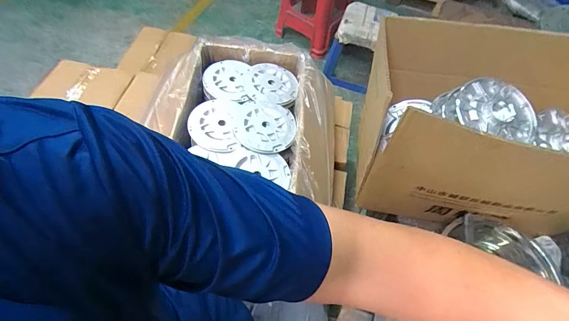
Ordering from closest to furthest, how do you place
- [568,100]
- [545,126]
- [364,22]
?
[545,126]
[568,100]
[364,22]

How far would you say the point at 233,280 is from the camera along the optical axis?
25.2cm

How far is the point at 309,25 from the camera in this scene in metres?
1.97

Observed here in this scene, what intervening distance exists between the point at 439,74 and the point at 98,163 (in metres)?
0.72

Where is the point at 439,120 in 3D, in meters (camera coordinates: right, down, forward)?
(0.236, -0.060, 0.517)

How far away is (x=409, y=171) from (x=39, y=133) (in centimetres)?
57.9

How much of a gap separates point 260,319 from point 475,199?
0.45 m

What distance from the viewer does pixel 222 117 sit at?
0.73 meters

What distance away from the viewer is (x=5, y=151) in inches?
6.96

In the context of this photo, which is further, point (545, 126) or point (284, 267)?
point (545, 126)

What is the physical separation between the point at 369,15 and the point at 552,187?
1280 millimetres

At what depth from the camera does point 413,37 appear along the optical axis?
2.199ft

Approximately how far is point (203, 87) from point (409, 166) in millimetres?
488

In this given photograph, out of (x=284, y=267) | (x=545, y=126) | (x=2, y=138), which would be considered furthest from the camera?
(x=545, y=126)

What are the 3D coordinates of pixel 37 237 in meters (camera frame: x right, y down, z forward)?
(-0.131, 0.041, 0.181)

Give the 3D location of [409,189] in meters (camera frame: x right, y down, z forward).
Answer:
(0.246, 0.058, 0.669)

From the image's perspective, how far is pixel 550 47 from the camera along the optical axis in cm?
62.8

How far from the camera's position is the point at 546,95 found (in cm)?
69.0

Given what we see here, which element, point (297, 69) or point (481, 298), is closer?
point (481, 298)

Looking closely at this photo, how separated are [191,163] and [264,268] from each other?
93mm

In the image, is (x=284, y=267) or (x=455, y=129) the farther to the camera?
(x=455, y=129)

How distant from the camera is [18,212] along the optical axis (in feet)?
0.58

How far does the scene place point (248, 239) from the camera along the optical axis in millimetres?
247
